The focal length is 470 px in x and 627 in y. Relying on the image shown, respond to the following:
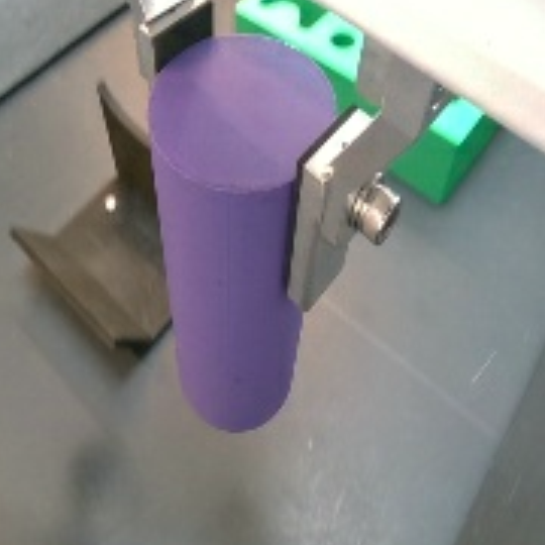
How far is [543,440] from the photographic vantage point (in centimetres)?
27.5

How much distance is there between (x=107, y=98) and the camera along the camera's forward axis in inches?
14.03

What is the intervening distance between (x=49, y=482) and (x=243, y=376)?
0.635 feet

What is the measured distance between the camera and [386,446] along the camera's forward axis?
0.980 ft

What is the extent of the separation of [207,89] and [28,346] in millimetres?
271

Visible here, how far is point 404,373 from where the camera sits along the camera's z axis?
32.4cm

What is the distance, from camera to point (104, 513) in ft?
0.892

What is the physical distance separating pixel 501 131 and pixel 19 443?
435mm

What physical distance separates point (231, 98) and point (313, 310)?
0.235 meters

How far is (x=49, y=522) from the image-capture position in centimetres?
26.8

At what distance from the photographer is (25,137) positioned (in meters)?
0.438

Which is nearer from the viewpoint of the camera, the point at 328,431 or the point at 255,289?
the point at 255,289

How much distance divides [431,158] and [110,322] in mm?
259

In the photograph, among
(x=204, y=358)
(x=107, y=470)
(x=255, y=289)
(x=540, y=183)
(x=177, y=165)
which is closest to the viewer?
(x=177, y=165)

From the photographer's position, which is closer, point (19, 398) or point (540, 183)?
point (19, 398)

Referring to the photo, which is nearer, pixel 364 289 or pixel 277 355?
pixel 277 355

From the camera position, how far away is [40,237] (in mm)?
348

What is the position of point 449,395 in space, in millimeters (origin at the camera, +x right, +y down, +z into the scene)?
(114, 60, 317)

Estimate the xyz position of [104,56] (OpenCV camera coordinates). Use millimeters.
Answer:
(-183, -177, 504)

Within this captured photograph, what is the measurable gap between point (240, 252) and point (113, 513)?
0.684 ft

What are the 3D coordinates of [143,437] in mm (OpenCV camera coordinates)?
(-83, 80, 296)

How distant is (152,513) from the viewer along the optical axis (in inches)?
10.77

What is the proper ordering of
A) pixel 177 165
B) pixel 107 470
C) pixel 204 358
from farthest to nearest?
1. pixel 107 470
2. pixel 204 358
3. pixel 177 165
